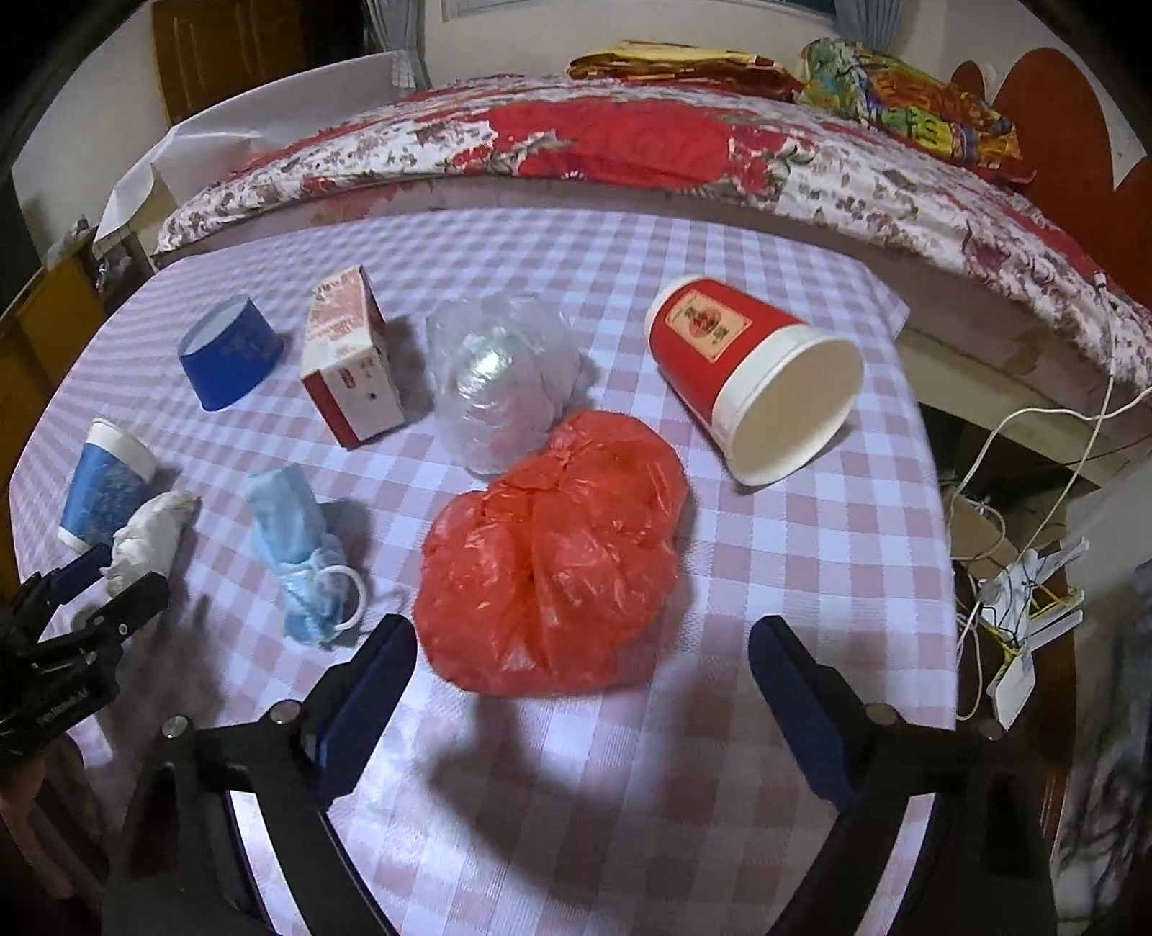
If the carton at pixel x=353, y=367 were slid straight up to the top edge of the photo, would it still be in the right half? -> no
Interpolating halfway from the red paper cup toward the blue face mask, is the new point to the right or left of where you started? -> left
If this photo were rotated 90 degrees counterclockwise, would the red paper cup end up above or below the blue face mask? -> above
